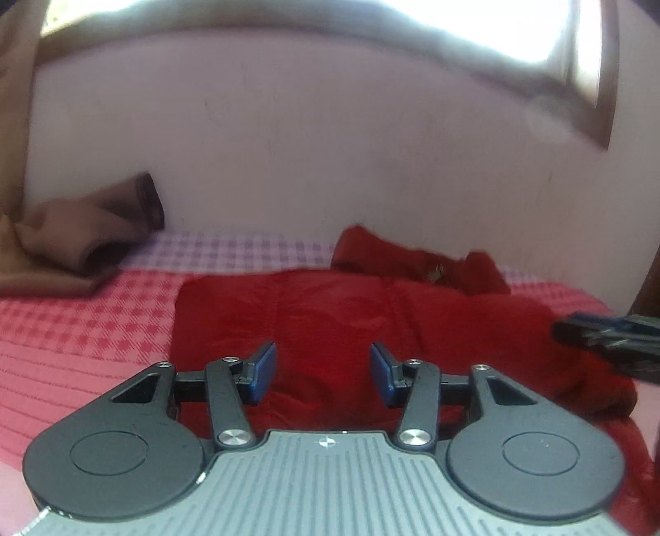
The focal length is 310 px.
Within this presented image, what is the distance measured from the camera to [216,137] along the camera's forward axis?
0.409m

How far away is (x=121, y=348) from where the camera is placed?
0.816ft

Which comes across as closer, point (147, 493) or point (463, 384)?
point (147, 493)

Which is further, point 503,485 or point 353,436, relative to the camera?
point 353,436

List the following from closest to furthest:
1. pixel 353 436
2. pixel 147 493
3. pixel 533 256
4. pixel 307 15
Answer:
pixel 147 493 < pixel 353 436 < pixel 307 15 < pixel 533 256

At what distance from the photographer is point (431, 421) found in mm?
67

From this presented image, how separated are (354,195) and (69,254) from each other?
1.427ft

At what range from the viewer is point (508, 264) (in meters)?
0.543

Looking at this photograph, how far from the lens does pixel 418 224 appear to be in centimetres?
50.1

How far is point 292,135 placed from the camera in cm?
42.1

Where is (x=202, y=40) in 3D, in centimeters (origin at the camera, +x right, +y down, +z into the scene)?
(-18.9, -35.6, 33.0)

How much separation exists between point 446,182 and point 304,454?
1.633 feet

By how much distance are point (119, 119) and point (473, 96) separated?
58.5 centimetres

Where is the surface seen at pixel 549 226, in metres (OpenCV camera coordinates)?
(0.453, -0.101, 0.499)

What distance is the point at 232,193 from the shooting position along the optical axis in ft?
1.496

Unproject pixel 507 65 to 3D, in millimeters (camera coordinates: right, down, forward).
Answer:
(308, -360, 362)

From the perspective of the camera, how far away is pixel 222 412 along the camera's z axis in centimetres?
6.9

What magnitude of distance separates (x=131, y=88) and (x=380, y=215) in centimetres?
47.4

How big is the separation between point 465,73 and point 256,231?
0.439 meters

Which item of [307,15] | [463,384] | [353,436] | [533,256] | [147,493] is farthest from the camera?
[533,256]

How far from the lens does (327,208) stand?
1.578 feet

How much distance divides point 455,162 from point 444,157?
0.021 metres

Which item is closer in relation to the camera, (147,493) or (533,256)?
(147,493)
